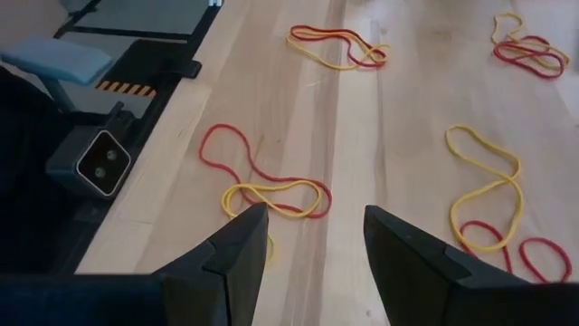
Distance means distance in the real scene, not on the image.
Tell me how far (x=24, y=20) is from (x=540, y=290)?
258.5 cm

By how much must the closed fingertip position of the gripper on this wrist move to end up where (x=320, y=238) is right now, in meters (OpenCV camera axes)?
(0.012, 0.039, 0.118)

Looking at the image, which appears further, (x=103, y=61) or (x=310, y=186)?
(x=103, y=61)

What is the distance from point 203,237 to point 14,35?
2292 millimetres

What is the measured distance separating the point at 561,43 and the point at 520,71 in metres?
0.09

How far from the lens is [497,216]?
23.4cm

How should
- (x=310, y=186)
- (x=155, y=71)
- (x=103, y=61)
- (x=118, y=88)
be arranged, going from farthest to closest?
(x=118, y=88) → (x=103, y=61) → (x=155, y=71) → (x=310, y=186)

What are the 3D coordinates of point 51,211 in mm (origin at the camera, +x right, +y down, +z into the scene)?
(-207, 41, 250)

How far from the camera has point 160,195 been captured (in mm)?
254

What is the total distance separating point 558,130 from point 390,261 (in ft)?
1.02

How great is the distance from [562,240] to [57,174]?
1.246ft

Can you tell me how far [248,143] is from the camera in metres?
0.28

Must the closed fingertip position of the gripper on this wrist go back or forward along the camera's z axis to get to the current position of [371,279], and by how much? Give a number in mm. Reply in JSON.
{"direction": "forward", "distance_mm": 100}

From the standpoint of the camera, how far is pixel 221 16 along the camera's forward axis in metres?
0.42

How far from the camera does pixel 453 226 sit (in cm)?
22.8

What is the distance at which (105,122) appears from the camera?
248mm

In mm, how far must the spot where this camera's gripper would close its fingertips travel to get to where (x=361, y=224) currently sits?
135

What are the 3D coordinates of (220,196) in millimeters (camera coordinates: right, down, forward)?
(-62, 27, 252)

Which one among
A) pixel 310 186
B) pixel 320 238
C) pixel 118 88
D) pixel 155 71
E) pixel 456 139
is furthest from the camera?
pixel 118 88

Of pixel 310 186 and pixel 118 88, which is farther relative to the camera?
pixel 118 88

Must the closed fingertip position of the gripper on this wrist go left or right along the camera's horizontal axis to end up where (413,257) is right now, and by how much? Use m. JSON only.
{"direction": "right", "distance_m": 0.019}

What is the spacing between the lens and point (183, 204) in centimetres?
24.8

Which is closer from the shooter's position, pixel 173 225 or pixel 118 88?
pixel 173 225

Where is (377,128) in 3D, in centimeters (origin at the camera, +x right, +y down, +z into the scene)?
(8.5, -3.6, 29.1)

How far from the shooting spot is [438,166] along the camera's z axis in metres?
0.26

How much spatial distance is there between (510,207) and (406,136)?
0.10 meters

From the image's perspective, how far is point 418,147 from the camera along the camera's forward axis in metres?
0.28
